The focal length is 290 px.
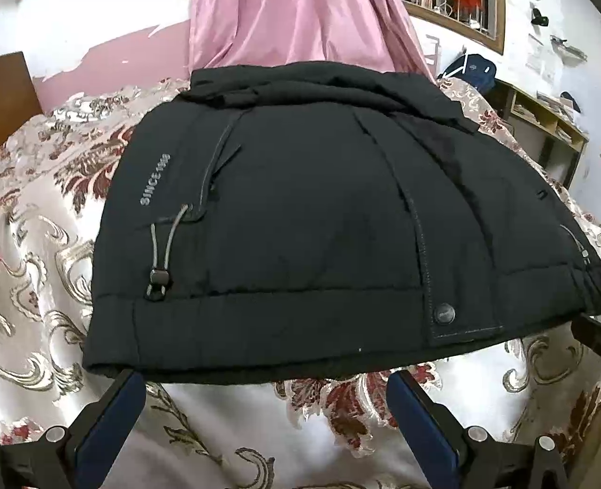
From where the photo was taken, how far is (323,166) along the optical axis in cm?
18.7

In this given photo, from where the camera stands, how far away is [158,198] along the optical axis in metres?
0.16

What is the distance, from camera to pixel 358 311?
13.9 cm

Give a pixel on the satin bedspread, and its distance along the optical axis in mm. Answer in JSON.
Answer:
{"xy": [34, 339], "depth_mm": 111}

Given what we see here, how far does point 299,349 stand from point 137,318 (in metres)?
0.08

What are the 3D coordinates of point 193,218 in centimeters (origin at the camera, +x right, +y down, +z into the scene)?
(-5.9, -1.6, 15.5)

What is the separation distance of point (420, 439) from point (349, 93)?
318mm

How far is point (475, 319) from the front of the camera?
0.14 m

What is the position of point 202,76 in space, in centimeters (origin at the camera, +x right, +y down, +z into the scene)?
(-13.7, -26.4, 37.5)

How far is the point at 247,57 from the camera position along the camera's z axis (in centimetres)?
95.5

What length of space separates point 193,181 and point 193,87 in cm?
25.6

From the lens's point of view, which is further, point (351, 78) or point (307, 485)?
point (351, 78)

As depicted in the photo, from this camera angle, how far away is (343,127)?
0.23 m

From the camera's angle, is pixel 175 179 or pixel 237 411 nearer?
pixel 237 411

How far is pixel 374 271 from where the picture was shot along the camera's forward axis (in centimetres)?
14.8

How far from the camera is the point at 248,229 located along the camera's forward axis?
152mm

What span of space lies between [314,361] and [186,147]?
0.554 ft

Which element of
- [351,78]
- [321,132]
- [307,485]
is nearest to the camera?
[307,485]
